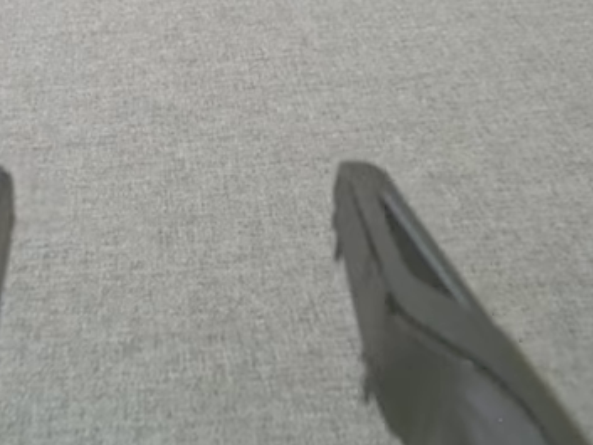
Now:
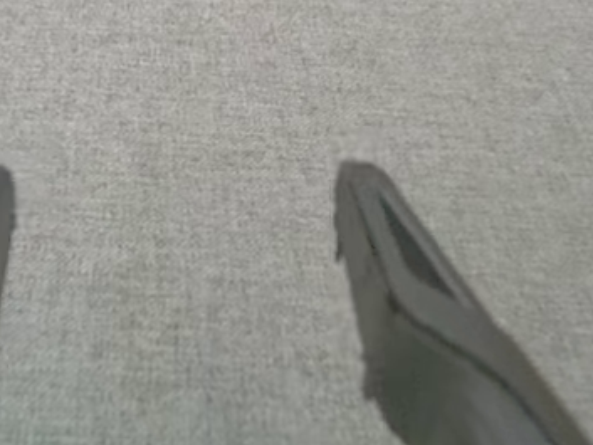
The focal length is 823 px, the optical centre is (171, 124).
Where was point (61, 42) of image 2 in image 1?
[82, 359]
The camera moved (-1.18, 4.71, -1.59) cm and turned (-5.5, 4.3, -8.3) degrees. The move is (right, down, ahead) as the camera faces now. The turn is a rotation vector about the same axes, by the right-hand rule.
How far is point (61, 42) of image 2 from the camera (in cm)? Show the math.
In image 1: (82, 359)
Lens distortion: small
Corrected for the turn = (82, 359) rotated by (5.5, -4.3, 8.3) degrees = (-6, 259)
Shift in y = 259 - 42 = 217 px
Pixels from centre = 259 - 124 = 135 px
Depth = (focal length * move down - pixels from centre * move ahead) / shift = (823 * 4.71 - 135 * (-1.59)) / 217 = (3876.33 - (-214.65)) / 217 = 4090.98 / 217 = 18.9 cm
